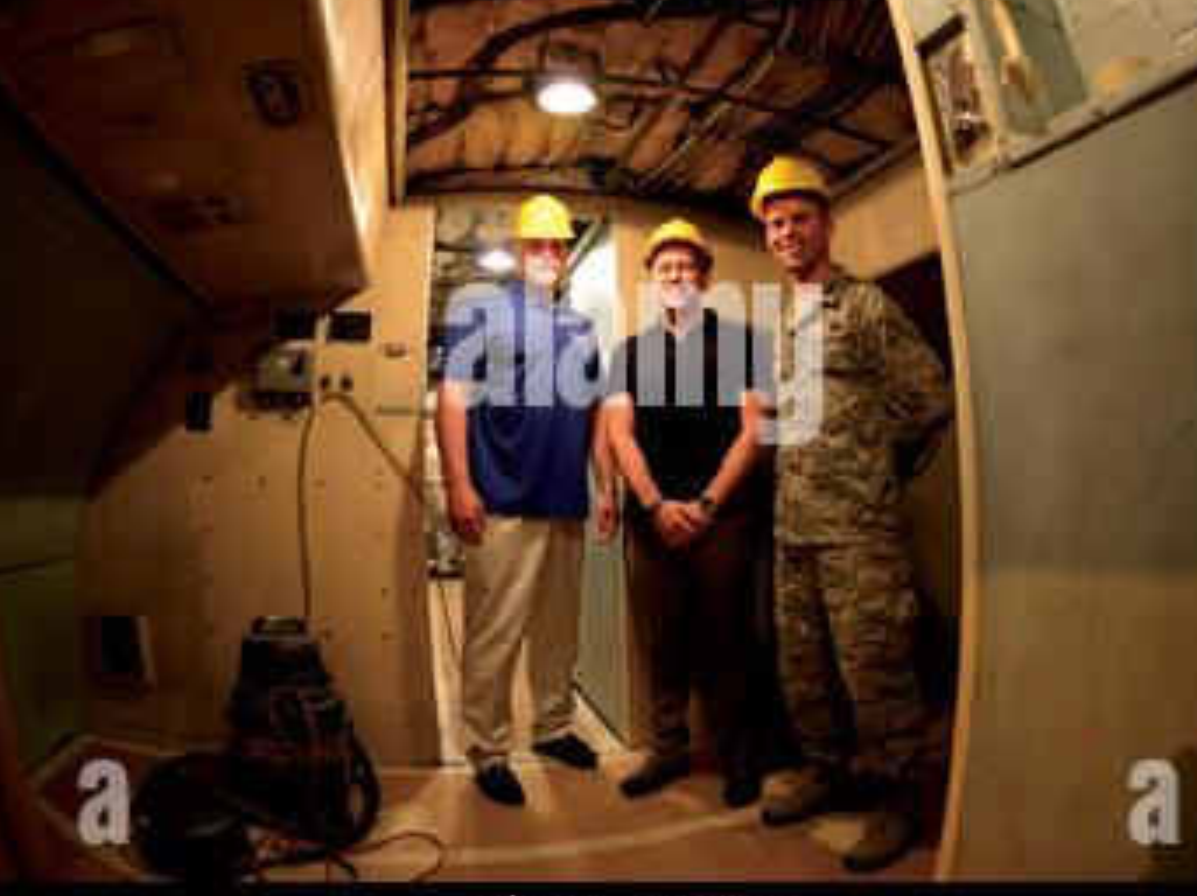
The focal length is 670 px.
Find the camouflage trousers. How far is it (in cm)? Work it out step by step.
Location: (852, 652)
Opposite edges: (834, 544), (876, 778)
Span in pixels = √((876 - 834)² + (778 - 544)²) = 238 px
True span ≈ 60.5 cm
Distance = focal length · true span / span in pixels = 670 · 60.5 / 238 = 170.3 cm
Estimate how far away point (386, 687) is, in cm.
245.6
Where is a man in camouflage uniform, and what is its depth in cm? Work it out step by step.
Location: (848, 516)
Opposite edges: (806, 166), (869, 866)
Span in pixels = √((869 - 806)² + (866 - 166)²) = 703 px
True span ≈ 188.1 cm
Distance = focal length · true span / span in pixels = 670 · 188.1 / 703 = 179.3 cm
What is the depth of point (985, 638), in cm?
120.5
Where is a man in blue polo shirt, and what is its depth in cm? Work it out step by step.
Location: (523, 495)
Opposite edges: (516, 803), (530, 201)
Span in pixels = √((530 - 516)² + (803 - 201)²) = 602 px
True span ≈ 201.3 cm
Distance = focal length · true span / span in pixels = 670 · 201.3 / 602 = 224.0 cm
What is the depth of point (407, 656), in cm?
249.0
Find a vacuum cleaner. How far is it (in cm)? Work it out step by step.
Location: (264, 768)
Opposite edges: (176, 876), (330, 680)
Span in pixels = √((330 - 176)² + (876 - 680)²) = 249 px
True span ≈ 66.6 cm
Distance = focal length · true span / span in pixels = 670 · 66.6 / 249 = 179.2 cm
